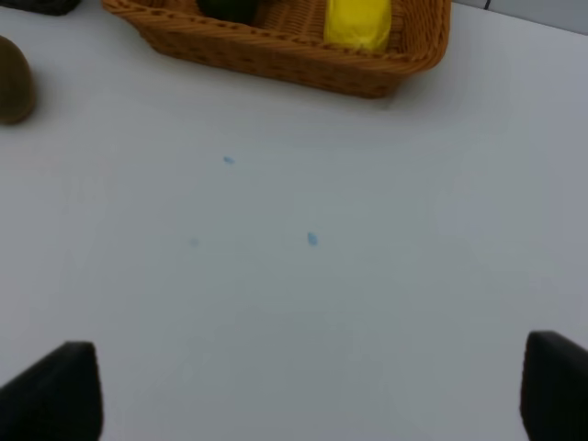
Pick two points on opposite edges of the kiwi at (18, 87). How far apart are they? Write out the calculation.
Actual size: about 6.1 cm
Edge pixels: (18, 48), (18, 123)
Size in the image = 123 - 48 = 75 px
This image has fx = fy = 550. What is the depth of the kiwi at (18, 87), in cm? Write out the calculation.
Depth = focal length * actual size / size in the image = 550 * 6.1 / 75 = 44.7 cm
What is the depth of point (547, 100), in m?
0.532
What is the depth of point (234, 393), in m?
0.359
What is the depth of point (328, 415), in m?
0.355
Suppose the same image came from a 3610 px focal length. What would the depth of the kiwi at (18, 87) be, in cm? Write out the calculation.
Depth = focal length * actual size / size in the image = 3610 * 6.1 / 75 = 293.6 cm
